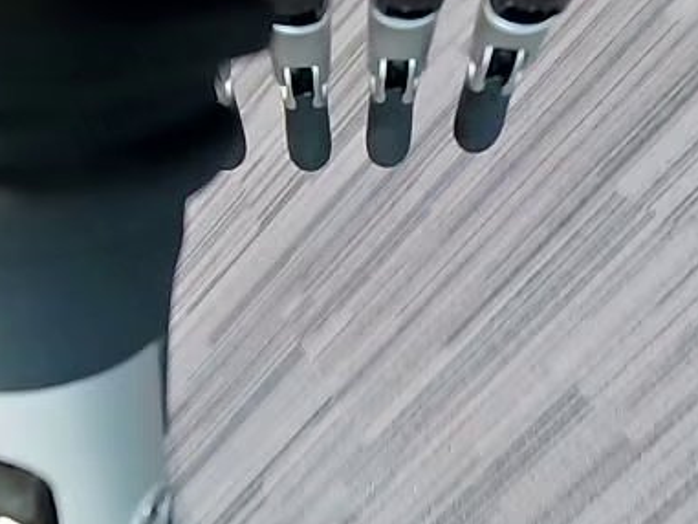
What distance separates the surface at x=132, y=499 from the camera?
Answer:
2.6 in
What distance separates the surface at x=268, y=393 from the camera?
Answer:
31.9 in
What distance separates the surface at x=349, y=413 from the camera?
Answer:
28.3 in
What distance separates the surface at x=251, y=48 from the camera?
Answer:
2.5 in
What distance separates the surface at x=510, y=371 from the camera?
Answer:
25.0 in
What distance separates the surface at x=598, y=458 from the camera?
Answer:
21.8 in
